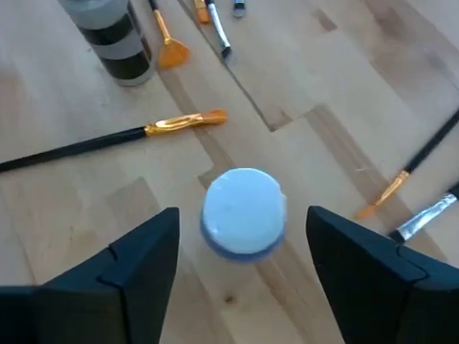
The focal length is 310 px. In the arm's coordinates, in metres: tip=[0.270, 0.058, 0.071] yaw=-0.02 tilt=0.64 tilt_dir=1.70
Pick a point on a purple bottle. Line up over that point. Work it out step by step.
Purple bottle: pixel (243, 212)
Going straight down, the gripper lands at: (250, 222)
Offset right in the image: about -0.002 m
Offset up in the image: about 0.002 m
Image right, in the arm's axes = (cos(yaw), sin(yaw)) = (cos(-0.02), sin(-0.02)) = (1.000, -0.020)
Image up, in the arm's axes = (-sin(yaw), cos(yaw)) = (0.020, 1.000)
Move = offset right * image right + offset up * image up = -0.002 * (1.000, -0.020) + 0.002 * (0.020, 1.000) = (-0.002, 0.002) m
Goal = tip + move = (0.270, 0.058) + (-0.002, 0.002) = (0.268, 0.060) m
Length of the move = sqrt((-0.002)^2 + 0.002^2) = 0.003 m
Lined up already (within 0.02 m)? 0.003 < 0.02, so yes
